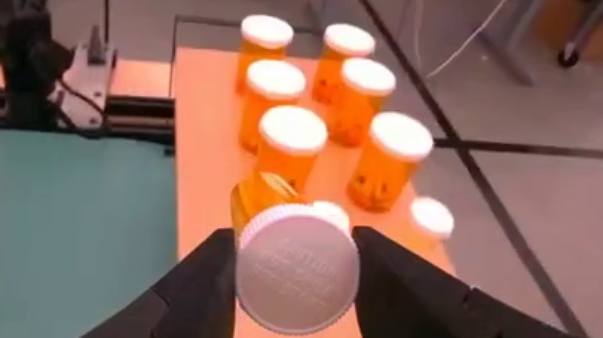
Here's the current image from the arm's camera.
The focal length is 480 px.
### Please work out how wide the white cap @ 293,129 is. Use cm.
4.7 cm

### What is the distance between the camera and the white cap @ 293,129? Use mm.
328 mm

